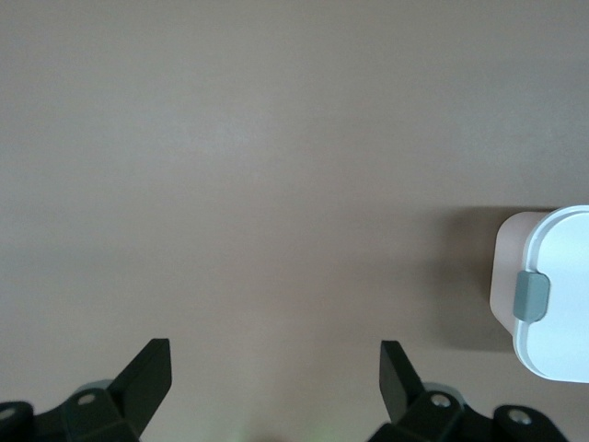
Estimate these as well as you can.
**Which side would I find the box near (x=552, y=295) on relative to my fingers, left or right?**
Right

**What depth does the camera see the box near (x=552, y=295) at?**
Around 17.9 inches

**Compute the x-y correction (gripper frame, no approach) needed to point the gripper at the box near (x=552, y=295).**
Right by 13.3 inches, down by 2.1 inches

